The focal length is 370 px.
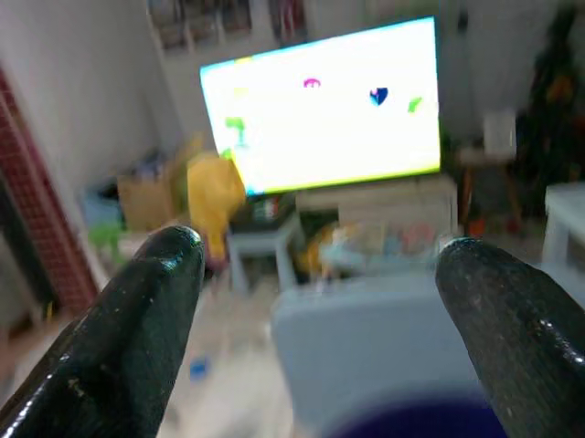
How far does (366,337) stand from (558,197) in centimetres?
83.9

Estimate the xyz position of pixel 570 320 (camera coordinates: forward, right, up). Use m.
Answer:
(0.065, 0.048, -0.018)

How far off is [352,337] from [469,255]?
15.23 inches

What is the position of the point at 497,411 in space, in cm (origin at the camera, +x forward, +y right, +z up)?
(7.2, 3.9, -3.7)

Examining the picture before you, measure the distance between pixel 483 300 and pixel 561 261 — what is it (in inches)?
46.89

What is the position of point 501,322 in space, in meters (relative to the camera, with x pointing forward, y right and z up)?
(0.074, 0.041, -0.021)

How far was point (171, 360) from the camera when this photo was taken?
7.3cm

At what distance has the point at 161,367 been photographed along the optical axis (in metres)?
0.07

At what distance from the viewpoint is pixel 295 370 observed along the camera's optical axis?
1.564 ft

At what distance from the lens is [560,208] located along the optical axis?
949 mm

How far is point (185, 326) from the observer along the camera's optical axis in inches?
3.36

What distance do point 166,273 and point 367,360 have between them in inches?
16.78

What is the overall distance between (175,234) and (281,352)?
415 mm

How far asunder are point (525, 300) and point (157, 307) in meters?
0.07

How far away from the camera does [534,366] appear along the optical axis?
0.213 feet

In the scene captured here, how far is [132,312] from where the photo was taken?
0.212ft

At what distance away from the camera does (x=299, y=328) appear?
464mm

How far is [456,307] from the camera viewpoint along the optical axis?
93 mm
